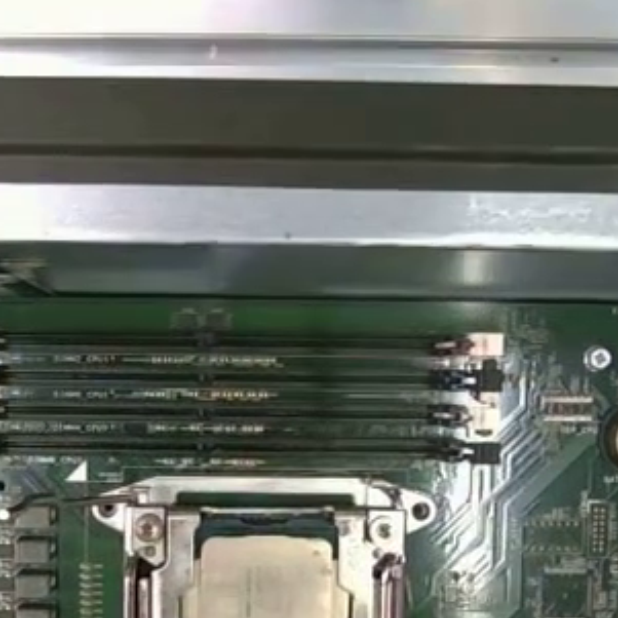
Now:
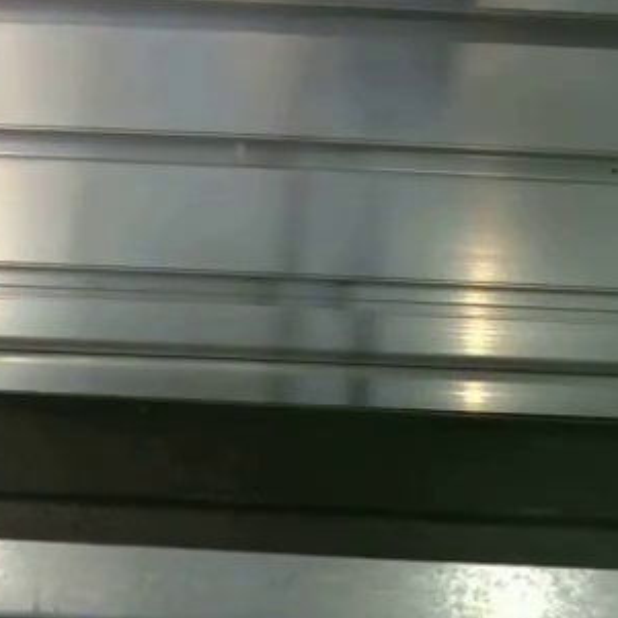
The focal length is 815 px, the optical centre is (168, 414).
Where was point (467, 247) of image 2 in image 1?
hidden
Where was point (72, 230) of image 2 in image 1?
hidden
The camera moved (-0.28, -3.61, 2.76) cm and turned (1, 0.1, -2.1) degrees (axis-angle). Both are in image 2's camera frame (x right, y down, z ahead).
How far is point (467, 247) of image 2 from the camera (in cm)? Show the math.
Match in image 1: hidden, so can't triangulate
Depth by eye ≈ 23.7 cm
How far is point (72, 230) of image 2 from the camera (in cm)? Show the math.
Match in image 1: hidden, so can't triangulate
Depth by eye ≈ 23.6 cm
